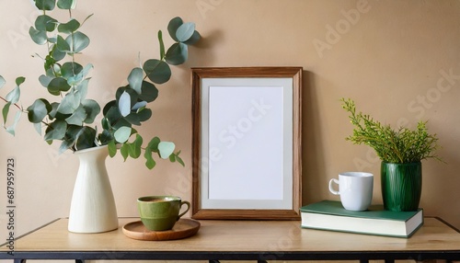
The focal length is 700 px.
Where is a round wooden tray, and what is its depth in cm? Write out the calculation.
Position in the image: (159, 235)
Edge pixels: (123, 233), (199, 228)
Size in pixels = sqrt((199 - 123)**2 + (233 - 228)**2) = 76 px
Actual size ~ 14.4 cm
Distance from the camera = focal length * actual size / size in pixels = 700 * 14.4 / 76 = 132.6 cm
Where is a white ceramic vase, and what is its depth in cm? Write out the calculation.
Position in the image: (92, 194)
Edge pixels: (92, 232), (94, 147)
Size in pixels = sqrt((94 - 92)**2 + (232 - 147)**2) = 85 px
Actual size ~ 16.9 cm
Distance from the camera = focal length * actual size / size in pixels = 700 * 16.9 / 85 = 139.2 cm
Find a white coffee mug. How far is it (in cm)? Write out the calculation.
Position in the image: (354, 189)
Edge pixels: (330, 179), (371, 199)
Size in pixels = sqrt((371 - 330)**2 + (199 - 179)**2) = 46 px
Actual size ~ 8.9 cm
Distance from the camera = focal length * actual size / size in pixels = 700 * 8.9 / 46 = 135.4 cm
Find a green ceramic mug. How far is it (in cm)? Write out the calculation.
Position in the image: (161, 211)
Edge pixels: (139, 213), (189, 208)
Size in pixels = sqrt((189 - 139)**2 + (213 - 208)**2) = 50 px
Actual size ~ 9.6 cm
Distance from the camera = focal length * actual size / size in pixels = 700 * 9.6 / 50 = 134.4 cm
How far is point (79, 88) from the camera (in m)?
1.38
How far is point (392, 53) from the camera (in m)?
1.51
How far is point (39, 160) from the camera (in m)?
1.54
